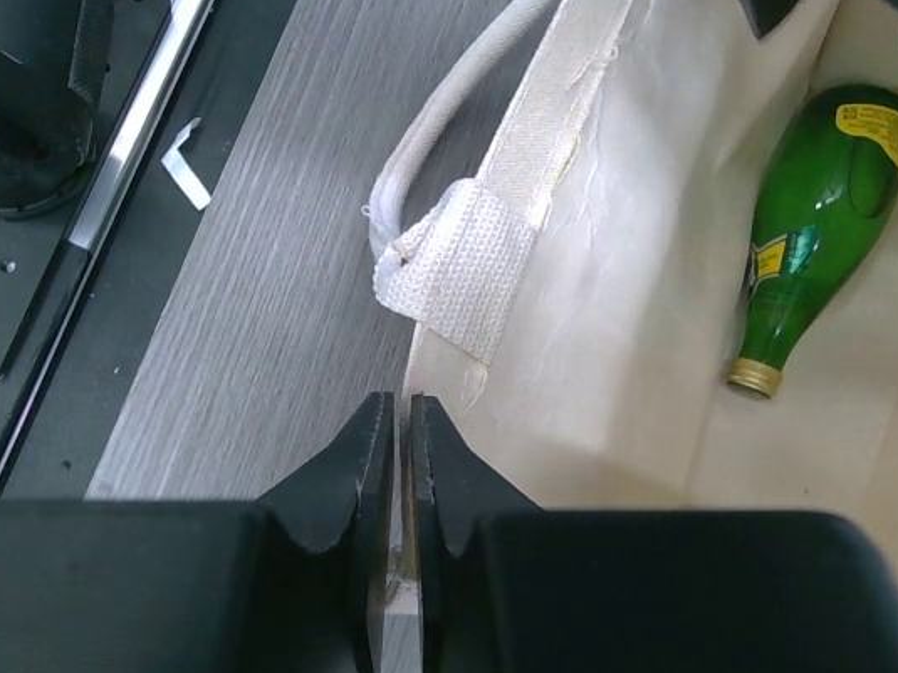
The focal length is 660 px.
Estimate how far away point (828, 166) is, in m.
0.368
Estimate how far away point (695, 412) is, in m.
0.370
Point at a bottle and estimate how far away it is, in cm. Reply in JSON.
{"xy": [836, 172], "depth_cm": 36.6}
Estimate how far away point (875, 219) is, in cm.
36.7
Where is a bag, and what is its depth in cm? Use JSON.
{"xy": [568, 282], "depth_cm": 21.0}
